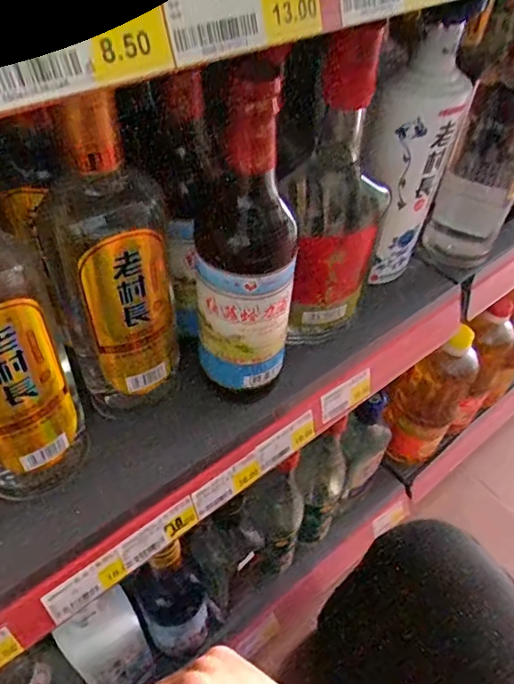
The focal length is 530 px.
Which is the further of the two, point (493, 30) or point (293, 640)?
point (293, 640)

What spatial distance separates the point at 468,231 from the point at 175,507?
0.380 metres

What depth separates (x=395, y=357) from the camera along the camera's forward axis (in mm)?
503

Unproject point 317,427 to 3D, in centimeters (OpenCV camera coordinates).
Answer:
(5.1, 7.3, 45.6)

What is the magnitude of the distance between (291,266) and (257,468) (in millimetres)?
169

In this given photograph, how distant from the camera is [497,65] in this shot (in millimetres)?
427

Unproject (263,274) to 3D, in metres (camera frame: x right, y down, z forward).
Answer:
(0.004, -0.042, 0.335)

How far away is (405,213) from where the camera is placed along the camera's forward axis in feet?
1.504

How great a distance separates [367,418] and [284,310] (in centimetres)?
27.9

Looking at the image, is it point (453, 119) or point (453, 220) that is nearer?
point (453, 119)

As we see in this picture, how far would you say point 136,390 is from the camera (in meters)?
0.380

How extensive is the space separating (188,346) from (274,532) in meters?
0.279

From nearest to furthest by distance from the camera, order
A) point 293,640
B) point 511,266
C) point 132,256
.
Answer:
point 132,256
point 293,640
point 511,266

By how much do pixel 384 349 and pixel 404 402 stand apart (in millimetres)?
248

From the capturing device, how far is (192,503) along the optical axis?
39.1cm

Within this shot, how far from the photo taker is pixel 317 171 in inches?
14.92

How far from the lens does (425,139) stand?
0.407 metres

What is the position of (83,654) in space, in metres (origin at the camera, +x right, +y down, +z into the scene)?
(-0.149, 0.267, 0.456)

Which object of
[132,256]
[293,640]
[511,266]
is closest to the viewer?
[132,256]

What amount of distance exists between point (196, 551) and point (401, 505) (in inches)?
14.06

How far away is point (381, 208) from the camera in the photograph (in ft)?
1.309

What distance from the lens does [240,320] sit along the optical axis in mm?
349

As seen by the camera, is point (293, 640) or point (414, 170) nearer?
point (414, 170)
